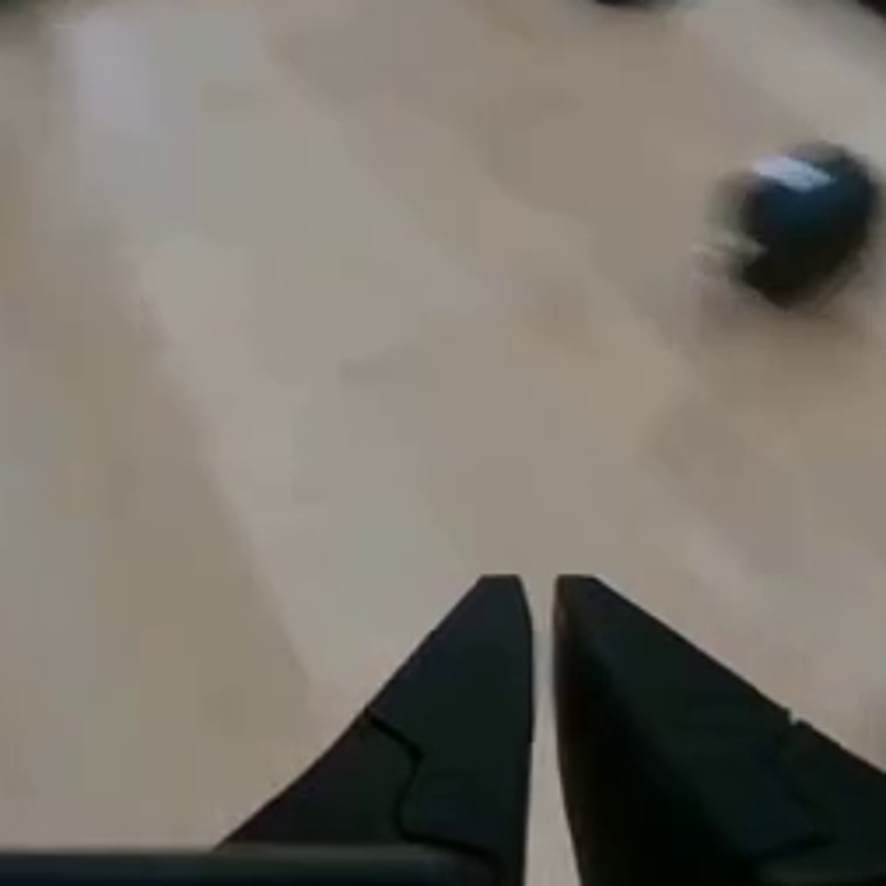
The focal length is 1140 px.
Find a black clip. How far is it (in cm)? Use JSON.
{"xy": [807, 218], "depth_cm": 32.0}
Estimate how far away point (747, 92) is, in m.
0.414
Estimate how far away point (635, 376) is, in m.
0.331
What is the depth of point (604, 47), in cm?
44.3
